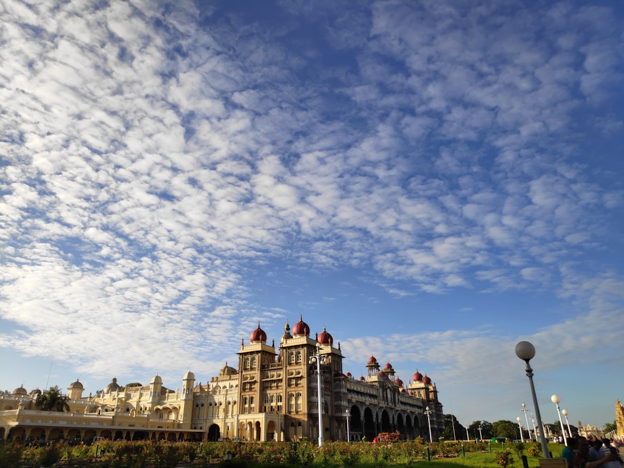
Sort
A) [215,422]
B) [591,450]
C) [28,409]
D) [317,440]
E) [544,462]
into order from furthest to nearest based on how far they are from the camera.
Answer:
[215,422] > [317,440] > [28,409] > [591,450] > [544,462]

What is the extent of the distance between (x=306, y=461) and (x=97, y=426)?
4630cm

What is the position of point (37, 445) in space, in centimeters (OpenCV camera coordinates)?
(-1943, 1493, 3138)

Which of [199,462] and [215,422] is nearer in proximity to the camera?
[199,462]

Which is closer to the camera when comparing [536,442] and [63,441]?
[63,441]

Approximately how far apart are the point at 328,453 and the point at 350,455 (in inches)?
119

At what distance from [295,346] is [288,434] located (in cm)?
1401

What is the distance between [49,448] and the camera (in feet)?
75.9

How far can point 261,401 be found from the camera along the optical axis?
77438mm

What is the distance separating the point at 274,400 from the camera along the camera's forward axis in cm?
7631

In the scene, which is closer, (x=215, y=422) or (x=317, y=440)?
(x=317, y=440)

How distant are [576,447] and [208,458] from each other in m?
24.9

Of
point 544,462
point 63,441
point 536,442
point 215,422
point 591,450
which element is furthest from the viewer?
point 215,422

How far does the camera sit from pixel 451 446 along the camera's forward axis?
40.7m

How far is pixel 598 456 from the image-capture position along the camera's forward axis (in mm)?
13023

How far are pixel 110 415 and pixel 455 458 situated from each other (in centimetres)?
5238

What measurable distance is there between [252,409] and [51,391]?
31.4 meters

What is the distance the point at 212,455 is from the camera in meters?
32.3

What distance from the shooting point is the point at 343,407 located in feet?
244

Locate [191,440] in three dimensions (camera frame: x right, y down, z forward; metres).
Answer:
(-20.81, 35.72, 76.88)

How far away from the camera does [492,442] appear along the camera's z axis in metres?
54.2

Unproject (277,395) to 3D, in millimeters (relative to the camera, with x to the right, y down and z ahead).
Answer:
(-5833, 27774, 76125)

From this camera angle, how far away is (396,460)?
30.1 m
